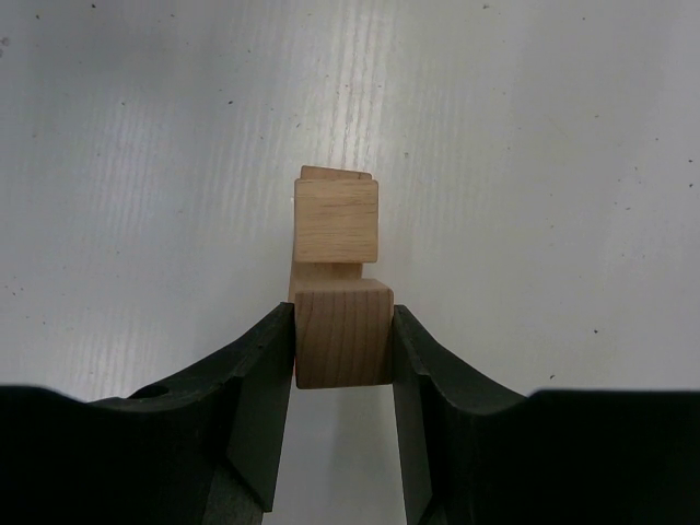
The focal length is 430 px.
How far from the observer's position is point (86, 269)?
0.186 metres

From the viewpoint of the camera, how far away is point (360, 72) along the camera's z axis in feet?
0.633

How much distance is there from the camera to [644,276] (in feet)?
0.680

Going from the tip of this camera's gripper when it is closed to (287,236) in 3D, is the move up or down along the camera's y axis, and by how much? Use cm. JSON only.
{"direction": "up", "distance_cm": 2.9}

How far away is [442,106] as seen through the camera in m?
0.196

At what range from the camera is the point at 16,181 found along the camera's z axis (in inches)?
7.17

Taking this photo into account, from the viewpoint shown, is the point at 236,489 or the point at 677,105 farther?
the point at 677,105

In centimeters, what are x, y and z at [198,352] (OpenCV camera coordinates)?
(-7.2, 4.2, 19.1)

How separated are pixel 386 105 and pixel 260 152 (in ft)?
0.198

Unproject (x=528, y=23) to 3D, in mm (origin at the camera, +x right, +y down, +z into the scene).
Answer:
(79, -110, 199)

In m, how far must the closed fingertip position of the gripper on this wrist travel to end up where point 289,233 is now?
0.059

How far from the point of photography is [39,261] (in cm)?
18.4

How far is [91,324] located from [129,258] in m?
0.033

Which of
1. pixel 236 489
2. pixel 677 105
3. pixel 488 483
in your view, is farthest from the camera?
pixel 677 105

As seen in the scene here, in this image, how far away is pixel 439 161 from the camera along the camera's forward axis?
19.7cm

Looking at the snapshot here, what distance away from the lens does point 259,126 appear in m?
0.190

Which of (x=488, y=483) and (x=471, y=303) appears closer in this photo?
(x=488, y=483)

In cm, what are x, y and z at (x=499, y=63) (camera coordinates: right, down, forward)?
(6.5, -9.1, 19.8)

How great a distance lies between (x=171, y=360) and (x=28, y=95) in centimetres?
12.9

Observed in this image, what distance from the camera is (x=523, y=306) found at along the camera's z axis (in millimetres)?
203

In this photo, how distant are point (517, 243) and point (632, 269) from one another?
6.0cm

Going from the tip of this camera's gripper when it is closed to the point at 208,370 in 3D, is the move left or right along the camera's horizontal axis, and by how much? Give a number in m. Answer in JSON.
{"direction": "left", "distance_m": 0.025}

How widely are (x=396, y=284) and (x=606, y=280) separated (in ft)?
0.337

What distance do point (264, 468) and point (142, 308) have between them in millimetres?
119

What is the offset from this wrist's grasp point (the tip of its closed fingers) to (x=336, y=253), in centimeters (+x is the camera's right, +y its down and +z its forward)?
(-0.2, -2.1, 0.2)

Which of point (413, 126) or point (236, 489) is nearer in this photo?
point (236, 489)

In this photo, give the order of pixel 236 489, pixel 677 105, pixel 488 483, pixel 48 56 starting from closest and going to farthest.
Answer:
pixel 488 483
pixel 236 489
pixel 48 56
pixel 677 105
